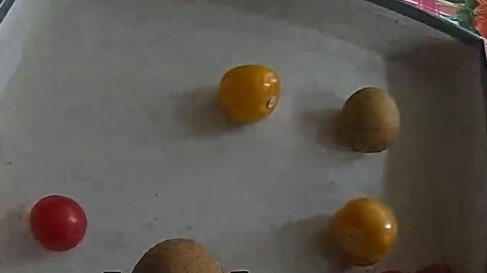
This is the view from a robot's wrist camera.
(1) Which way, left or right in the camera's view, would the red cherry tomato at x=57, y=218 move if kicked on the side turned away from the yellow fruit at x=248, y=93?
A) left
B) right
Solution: B
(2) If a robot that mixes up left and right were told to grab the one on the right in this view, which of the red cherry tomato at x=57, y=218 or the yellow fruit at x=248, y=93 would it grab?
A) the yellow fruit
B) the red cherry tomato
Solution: B
